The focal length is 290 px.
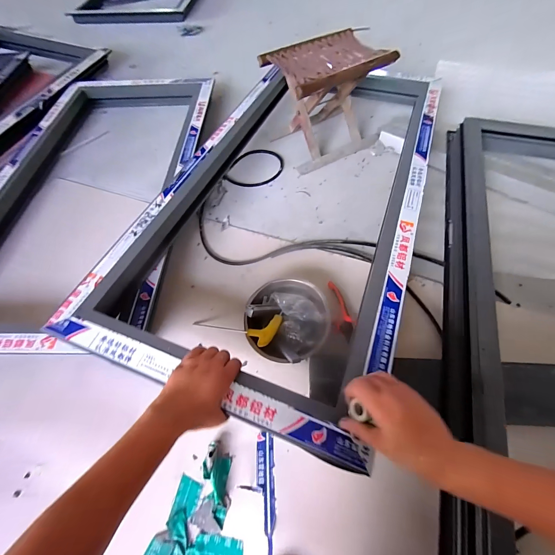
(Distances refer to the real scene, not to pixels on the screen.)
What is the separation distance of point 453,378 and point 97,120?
1.425 meters

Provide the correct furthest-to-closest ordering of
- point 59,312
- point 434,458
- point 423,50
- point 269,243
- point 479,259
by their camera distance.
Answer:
point 423,50 > point 269,243 > point 479,259 > point 59,312 > point 434,458

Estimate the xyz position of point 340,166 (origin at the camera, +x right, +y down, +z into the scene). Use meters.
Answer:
(0.206, -0.364, 0.953)

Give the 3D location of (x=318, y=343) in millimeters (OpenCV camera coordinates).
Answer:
(82, 131, 580)

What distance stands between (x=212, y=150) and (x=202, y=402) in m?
0.645

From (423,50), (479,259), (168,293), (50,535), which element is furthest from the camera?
(423,50)

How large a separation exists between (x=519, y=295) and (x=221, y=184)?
86.0 cm

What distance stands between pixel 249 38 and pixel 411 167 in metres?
1.351

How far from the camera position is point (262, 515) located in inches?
19.02

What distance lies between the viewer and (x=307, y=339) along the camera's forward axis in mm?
583

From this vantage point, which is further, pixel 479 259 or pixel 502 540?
pixel 479 259

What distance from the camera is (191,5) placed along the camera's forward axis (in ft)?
5.830

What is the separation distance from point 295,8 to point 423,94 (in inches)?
54.44

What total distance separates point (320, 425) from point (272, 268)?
0.412 meters

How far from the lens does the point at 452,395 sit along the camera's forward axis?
19.82 inches

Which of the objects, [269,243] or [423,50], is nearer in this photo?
[269,243]

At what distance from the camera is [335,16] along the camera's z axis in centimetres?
174.4

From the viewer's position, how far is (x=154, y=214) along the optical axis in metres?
0.657

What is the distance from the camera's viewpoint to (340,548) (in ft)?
1.559

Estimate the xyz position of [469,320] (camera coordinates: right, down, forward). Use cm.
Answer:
(35.8, 8.0, 54.2)

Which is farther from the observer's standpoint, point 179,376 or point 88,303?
point 88,303

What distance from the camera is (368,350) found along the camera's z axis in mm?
477

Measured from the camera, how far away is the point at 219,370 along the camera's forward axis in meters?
0.426
